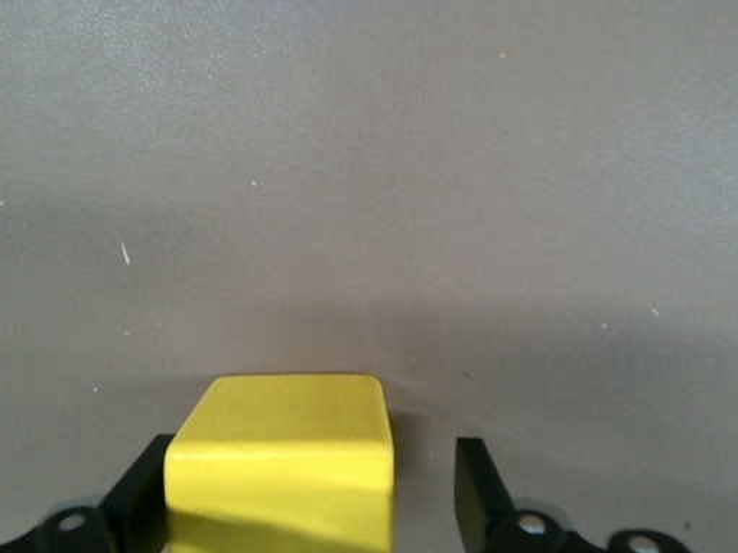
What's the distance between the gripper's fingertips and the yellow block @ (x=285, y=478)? about 1.8 inches
